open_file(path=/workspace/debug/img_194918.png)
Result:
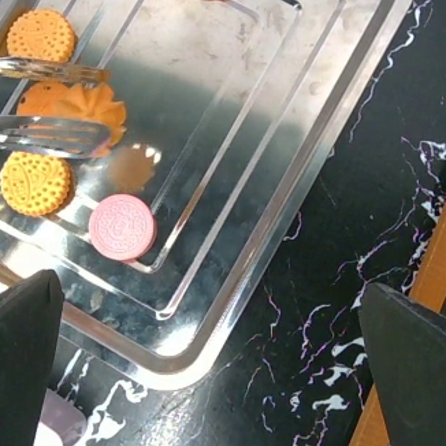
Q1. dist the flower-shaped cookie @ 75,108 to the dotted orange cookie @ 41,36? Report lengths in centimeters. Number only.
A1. 6

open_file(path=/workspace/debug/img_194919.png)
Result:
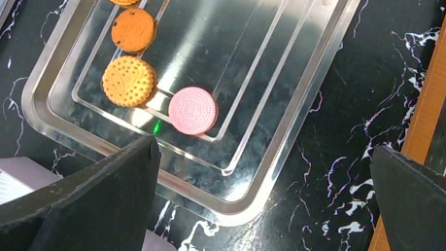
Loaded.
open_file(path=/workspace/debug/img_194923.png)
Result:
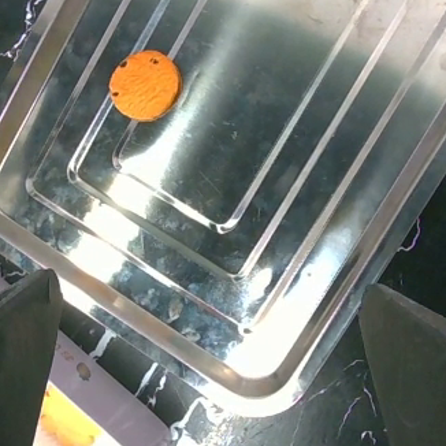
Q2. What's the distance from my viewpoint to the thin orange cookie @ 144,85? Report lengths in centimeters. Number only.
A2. 32

